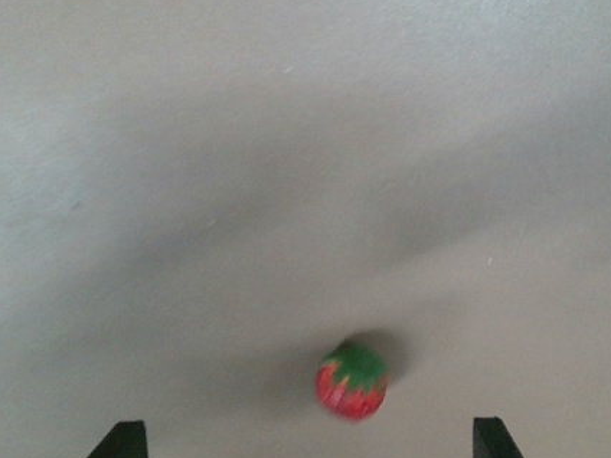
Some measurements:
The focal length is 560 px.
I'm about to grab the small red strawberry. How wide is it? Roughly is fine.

Approx. 0.03 m.

